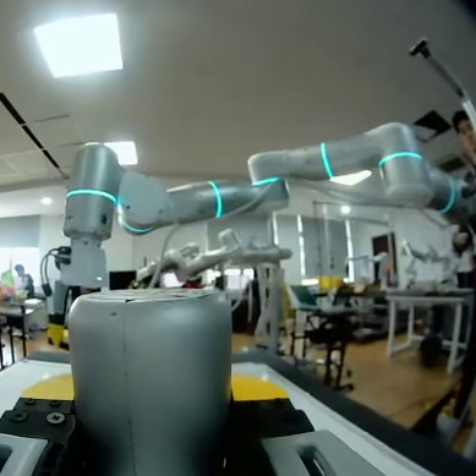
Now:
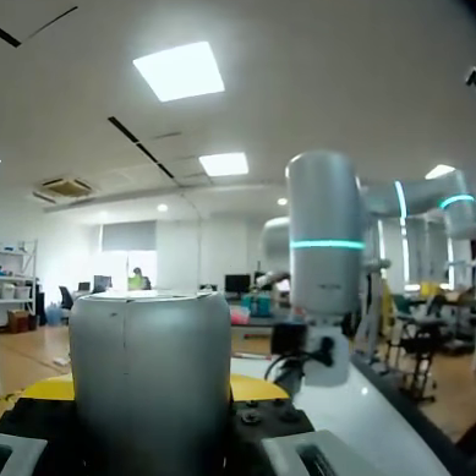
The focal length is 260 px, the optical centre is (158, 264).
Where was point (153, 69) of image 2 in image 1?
[52, 39]
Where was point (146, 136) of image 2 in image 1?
[33, 117]
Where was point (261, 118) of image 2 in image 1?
[158, 103]
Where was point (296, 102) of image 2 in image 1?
[200, 88]
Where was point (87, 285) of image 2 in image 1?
out of view
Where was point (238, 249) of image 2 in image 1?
[123, 244]
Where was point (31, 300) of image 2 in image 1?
out of view
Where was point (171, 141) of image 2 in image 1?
[58, 124]
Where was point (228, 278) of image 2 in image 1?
[112, 275]
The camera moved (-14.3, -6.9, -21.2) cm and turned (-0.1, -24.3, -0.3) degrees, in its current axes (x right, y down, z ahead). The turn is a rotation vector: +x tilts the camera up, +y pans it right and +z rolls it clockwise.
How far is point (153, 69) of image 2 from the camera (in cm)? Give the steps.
Same point in image 1: (52, 39)
Lens distortion: too large to triangulate
Depth ≈ 156.0 cm
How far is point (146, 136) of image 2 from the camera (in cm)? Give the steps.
Same point in image 1: (33, 117)
Lens distortion: too large to triangulate
Depth ≈ 271.1 cm
